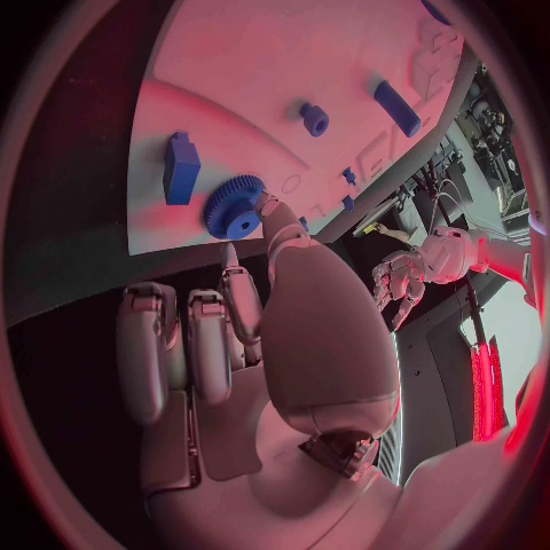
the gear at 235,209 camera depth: 11 cm
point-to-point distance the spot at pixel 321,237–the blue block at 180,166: 47 cm
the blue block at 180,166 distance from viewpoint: 5 cm
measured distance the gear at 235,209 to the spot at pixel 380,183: 41 cm
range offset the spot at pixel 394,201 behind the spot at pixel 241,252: 96 cm
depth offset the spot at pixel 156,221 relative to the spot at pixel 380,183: -23 cm
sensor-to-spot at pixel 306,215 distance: 25 cm
